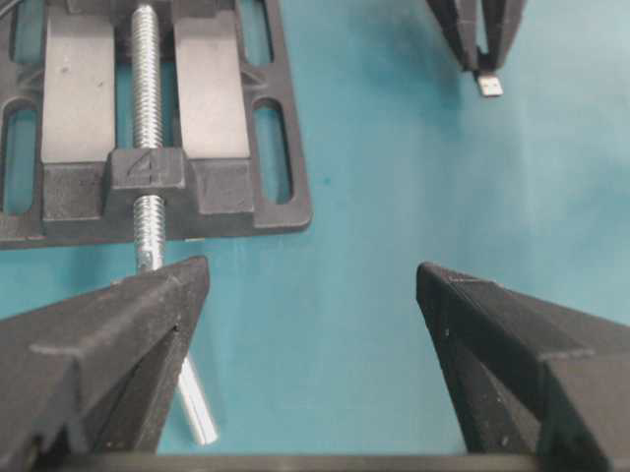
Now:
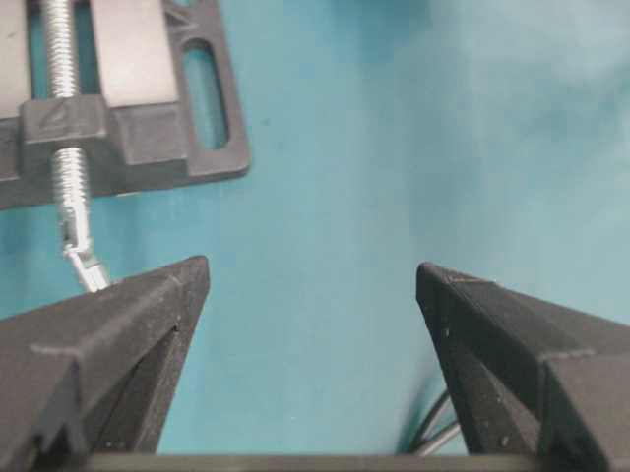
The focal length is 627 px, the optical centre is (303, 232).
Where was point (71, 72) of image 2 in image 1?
[155, 124]
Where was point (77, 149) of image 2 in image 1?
[156, 197]
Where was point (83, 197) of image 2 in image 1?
[159, 242]
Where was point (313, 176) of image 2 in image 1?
[370, 235]
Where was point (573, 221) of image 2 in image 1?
[619, 297]
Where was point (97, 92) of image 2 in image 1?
[177, 144]
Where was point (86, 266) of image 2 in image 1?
hidden
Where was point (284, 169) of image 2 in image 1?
[343, 227]
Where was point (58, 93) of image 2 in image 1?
[143, 144]
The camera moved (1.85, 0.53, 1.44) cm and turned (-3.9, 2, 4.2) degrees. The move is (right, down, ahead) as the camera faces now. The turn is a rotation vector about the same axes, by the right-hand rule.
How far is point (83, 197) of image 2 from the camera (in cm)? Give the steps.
Match in image 1: (159, 242)
Lens distortion: small
Corrected for the turn = (159, 242) rotated by (3.9, -2, -4.2) degrees = (135, 211)
Disparity in x = 135 - 83 = 52 px
Pixels from centre = 135 - 303 = -168 px
Depth = (focal length * move right - pixels from centre * move ahead) / disparity = (627 * 1.85 - (-168) * 1.44) / 52 = (1159.95 - (-241.92)) / 52 = 1401.87 / 52 = 27.0 cm
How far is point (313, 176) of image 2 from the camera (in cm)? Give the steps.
Match in image 1: (370, 235)
Lens distortion: small
Corrected for the turn = (370, 235) rotated by (3.9, -2, -4.2) degrees = (347, 188)
Disparity in x = 347 - 313 = 34 px
Pixels from centre = 347 - 303 = 44 px
Depth = (focal length * move right - pixels from centre * move ahead) / disparity = (627 * 1.85 - 44 * 1.44) / 34 = (1159.95 - 63.36) / 34 = 1096.59 / 34 = 32.3 cm
